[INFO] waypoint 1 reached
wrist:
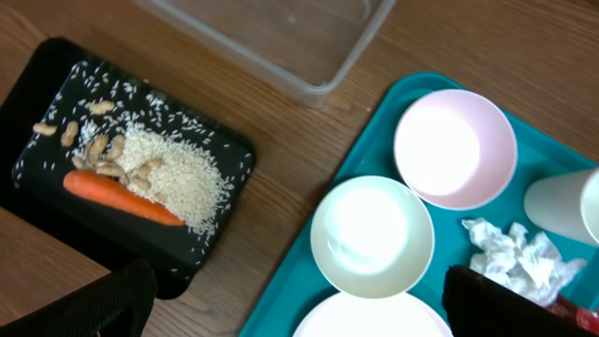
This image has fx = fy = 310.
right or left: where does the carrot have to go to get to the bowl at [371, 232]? right
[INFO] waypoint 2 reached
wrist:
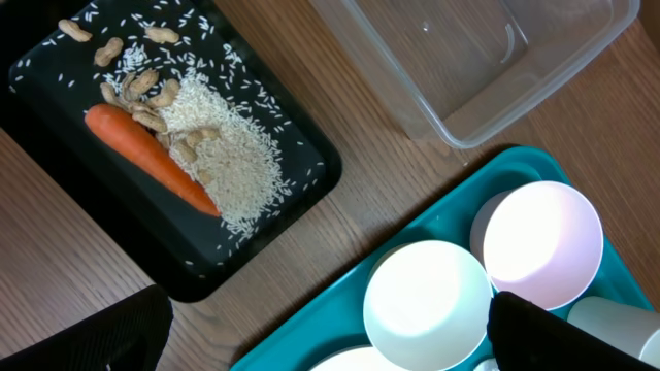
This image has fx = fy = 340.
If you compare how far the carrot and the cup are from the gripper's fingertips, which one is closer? the carrot
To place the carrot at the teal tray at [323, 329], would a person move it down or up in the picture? down
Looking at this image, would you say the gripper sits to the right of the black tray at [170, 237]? yes
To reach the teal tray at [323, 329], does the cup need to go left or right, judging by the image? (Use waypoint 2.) left
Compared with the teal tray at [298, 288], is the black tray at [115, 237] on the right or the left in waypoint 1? left
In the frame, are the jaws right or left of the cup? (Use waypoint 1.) left
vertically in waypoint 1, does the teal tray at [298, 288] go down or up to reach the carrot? up
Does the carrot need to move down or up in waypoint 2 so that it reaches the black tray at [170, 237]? down
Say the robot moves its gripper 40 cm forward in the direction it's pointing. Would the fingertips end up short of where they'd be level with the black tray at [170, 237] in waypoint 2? no
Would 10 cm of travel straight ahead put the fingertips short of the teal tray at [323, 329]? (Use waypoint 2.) yes
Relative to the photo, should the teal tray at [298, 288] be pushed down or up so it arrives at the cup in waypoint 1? up
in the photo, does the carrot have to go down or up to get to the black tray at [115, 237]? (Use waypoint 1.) down
